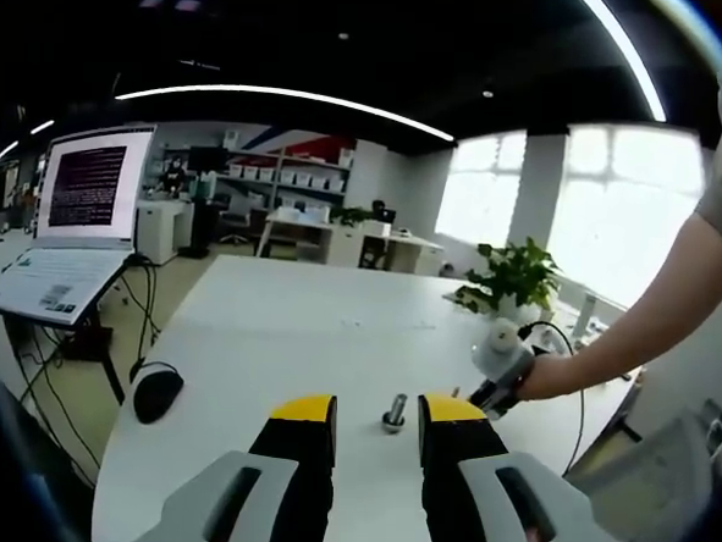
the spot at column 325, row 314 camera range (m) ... 0.720
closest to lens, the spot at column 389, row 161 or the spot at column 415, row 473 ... spot at column 415, row 473
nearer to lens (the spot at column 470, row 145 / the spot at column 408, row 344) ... spot at column 408, row 344
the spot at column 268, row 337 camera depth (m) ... 0.535
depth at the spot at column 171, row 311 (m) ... 1.868
